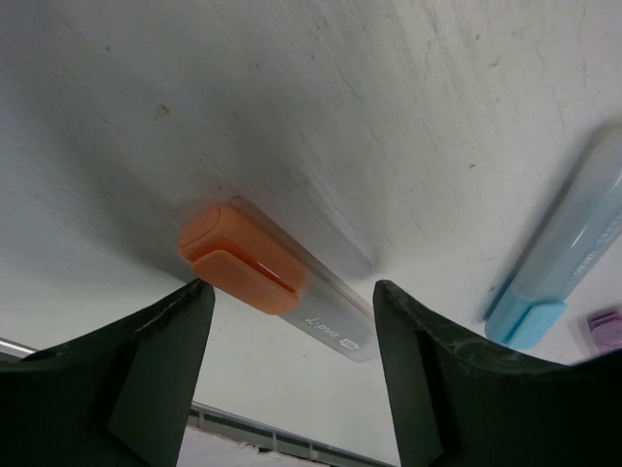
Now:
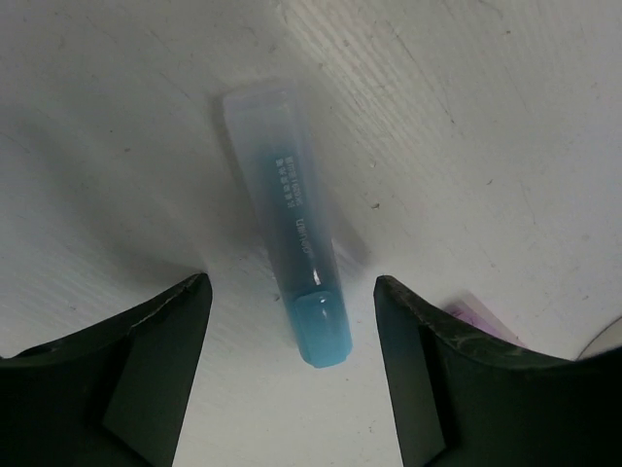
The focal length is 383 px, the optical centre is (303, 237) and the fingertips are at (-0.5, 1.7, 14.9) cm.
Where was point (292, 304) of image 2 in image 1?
[524, 306]
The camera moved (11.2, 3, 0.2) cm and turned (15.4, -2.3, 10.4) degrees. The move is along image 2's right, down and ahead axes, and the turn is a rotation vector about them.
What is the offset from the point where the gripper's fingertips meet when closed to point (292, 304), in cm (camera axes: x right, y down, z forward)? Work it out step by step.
In image 1: (524, 306)
Lens distortion: small
Corrected for the turn = (524, 306) rotated by (-15.4, 2.3, -10.4) degrees = (583, 374)
Shift in x = 583 - 292 = 291 px
Pixels from centre = 583 - 303 = 280 px
Depth = (focal length * move right - pixels from centre * move ahead) / shift = (383 * 11.2 - 280 * 0.2) / 291 = (4289.6 - 56) / 291 = 4233.6 / 291 = 14.5 cm
Right of the camera = (x - centre x) * depth / focal length = (292 - 303) * 14.5 / 383 = -0.4 cm
Down from the camera = (y - centre y) * depth / focal length = (304 - 237) * 14.5 / 383 = 2.5 cm
Offset = (right, down, depth) - fingertips = (-0.4, 2.5, 14.5) - (-0.5, 1.7, 14.9) = (0.1, 0.8, -0.4) cm
Between the fingers? yes
